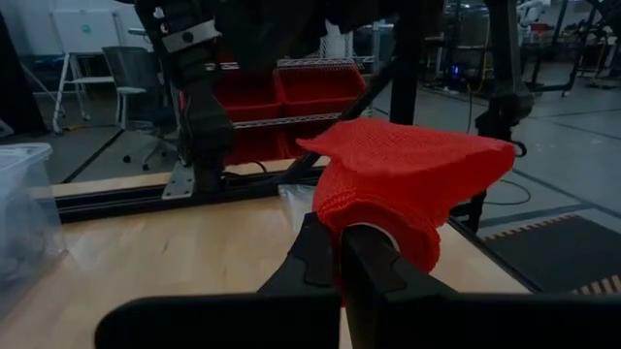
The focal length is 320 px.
What's the depth to the spot at pixel (583, 232)?
1.73 m
How far back from the lens is the wheeled chair at (131, 81)?
2.79 m
Tell which is farther away: the spot at pixel (558, 150) or the whiteboard at (88, 30).
The whiteboard at (88, 30)
Which of the spot at pixel (539, 166) and the spot at pixel (98, 88) is at the front, depth-wise?
The spot at pixel (539, 166)
Is it more than 6 m from the camera to the spot at pixel (142, 148)? Answer yes or no.
No
In this picture, how far from the camera is the spot at pixel (285, 86)?
1.97 m
Tell me the distance between the camera and the spot at pixel (273, 84).
1.97 m
